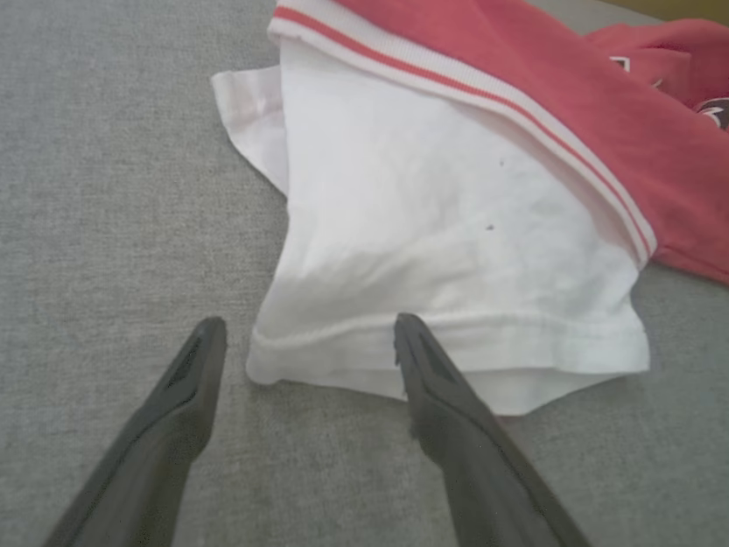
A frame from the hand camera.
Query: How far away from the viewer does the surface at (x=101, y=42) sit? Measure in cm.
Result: I'd estimate 16.0 cm.
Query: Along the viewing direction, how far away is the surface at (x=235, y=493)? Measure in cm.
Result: Looks like 9.8 cm.
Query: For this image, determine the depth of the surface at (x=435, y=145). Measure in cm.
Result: Depth: 13.3 cm.
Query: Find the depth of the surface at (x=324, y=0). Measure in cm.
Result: Estimated at 13.0 cm.
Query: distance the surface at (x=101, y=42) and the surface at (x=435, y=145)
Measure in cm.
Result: That's roughly 14.0 cm.
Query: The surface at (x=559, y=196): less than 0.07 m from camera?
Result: no
